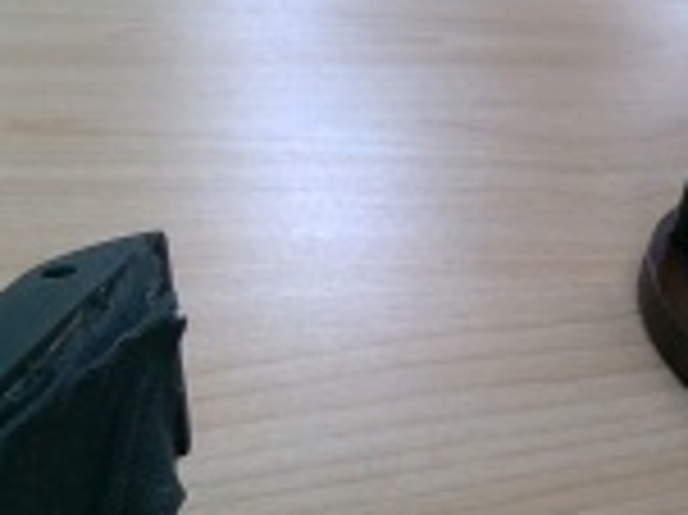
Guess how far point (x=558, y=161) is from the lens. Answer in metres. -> 0.303 m, roughly.
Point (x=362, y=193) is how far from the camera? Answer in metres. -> It's 0.277 m away.
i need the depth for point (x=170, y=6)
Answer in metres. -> Point (x=170, y=6) sits about 0.357 m away.
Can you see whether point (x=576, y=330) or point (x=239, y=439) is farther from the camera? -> Looks like point (x=576, y=330).
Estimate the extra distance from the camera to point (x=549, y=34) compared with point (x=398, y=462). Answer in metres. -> Depth difference is 0.184 m.
